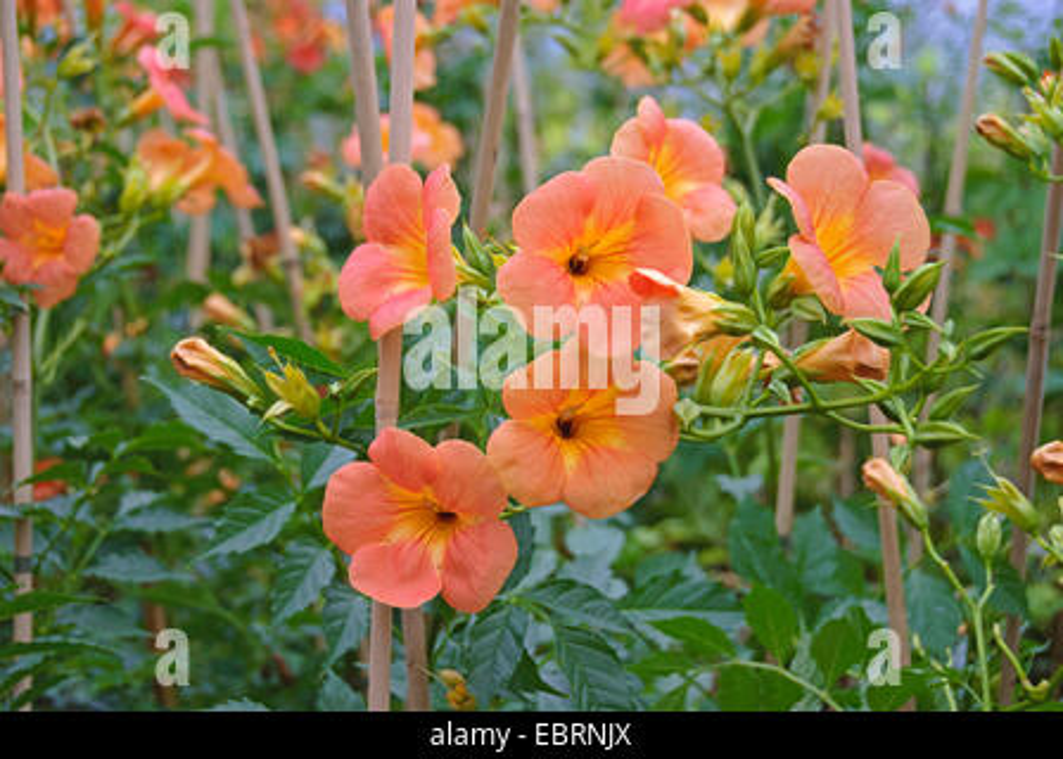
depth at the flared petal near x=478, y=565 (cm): 56.3
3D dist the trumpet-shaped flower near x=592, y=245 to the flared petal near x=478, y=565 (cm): 12.0
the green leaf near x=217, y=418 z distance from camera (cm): 68.8
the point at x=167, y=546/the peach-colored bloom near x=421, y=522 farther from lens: point at x=167, y=546
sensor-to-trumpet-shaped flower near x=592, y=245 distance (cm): 56.1
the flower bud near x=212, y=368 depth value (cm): 58.8
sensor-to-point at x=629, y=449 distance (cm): 54.7
